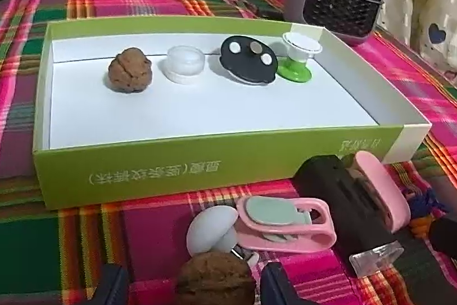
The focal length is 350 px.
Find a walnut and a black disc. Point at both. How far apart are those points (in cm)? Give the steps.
Walnut: at (130, 70), depth ~ 20.3 cm
Black disc: at (248, 60), depth ~ 24.5 cm
Gap across the image ~ 8.3 cm
Depth gap = 24.5 - 20.3 = 4.2 cm
Total distance = sqrt(gap across the image**2 + depth gap**2) = sqrt(8.3**2 + 4.2**2) = 9.3 cm
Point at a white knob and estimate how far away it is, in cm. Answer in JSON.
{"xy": [210, 231], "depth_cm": 13.2}
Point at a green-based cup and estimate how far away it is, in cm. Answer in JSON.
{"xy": [298, 54], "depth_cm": 25.3}
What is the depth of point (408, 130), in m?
0.187
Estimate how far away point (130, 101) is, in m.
0.215
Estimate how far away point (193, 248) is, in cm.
13.3
